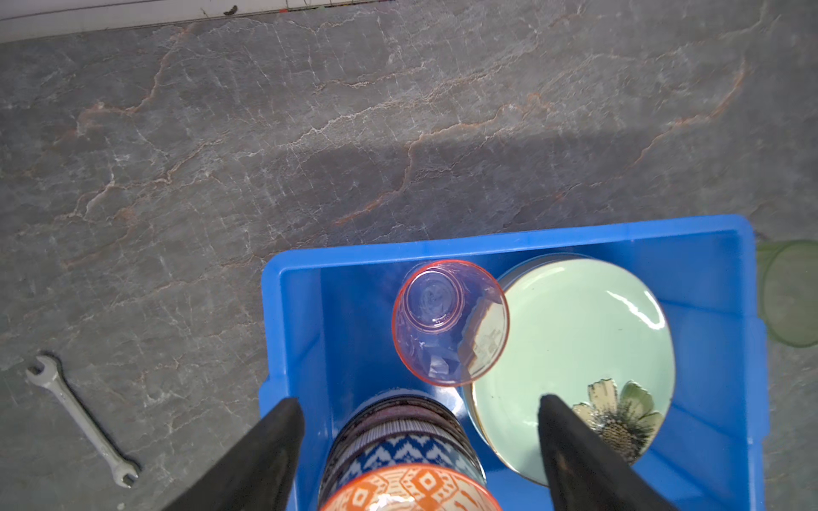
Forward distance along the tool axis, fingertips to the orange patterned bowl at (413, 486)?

2.2 cm

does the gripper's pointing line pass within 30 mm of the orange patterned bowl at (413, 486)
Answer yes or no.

No

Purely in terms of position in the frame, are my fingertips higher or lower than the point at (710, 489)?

Higher

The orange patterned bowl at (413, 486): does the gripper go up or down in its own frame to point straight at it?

Down

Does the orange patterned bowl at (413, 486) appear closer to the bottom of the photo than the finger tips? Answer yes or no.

Yes

